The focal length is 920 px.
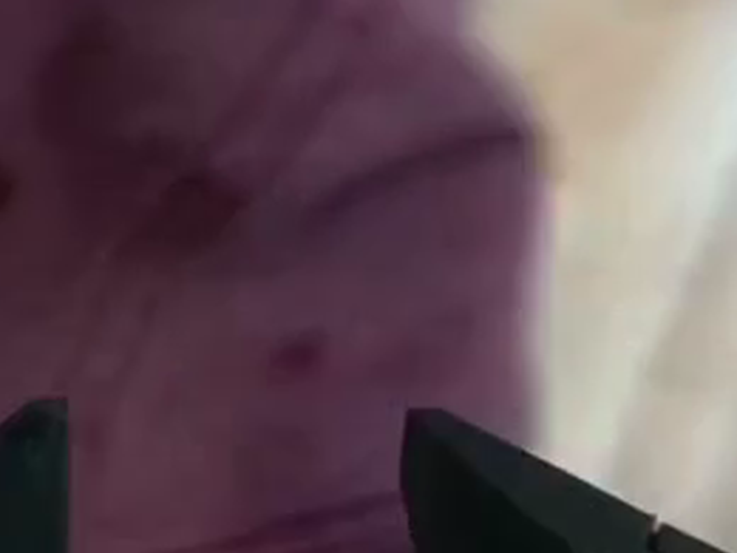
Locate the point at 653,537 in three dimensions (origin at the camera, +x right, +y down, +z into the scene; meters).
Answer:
(0.022, 0.021, 0.079)

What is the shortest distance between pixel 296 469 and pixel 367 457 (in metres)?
0.017

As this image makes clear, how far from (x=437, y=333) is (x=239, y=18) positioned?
0.083m

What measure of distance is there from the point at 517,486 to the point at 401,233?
0.430 ft

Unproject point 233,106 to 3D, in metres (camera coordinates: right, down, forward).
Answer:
(-0.029, -0.036, 0.196)

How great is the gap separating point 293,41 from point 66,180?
57 mm

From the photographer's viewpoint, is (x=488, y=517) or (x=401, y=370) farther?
(x=401, y=370)

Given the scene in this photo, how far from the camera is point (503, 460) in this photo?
0.094m

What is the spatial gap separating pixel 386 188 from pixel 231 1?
0.054 m

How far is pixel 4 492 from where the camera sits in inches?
2.92

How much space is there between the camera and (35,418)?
93 mm

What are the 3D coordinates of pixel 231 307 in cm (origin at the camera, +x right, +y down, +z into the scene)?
(-3.0, 0.7, 19.8)

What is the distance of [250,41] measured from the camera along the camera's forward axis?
0.640ft

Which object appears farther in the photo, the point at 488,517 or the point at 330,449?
the point at 330,449

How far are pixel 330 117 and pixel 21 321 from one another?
80 millimetres

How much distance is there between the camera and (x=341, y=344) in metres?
0.207

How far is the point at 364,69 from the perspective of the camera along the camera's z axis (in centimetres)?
20.6

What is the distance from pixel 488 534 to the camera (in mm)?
88

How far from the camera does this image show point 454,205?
0.221m

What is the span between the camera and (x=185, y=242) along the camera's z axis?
0.638 feet
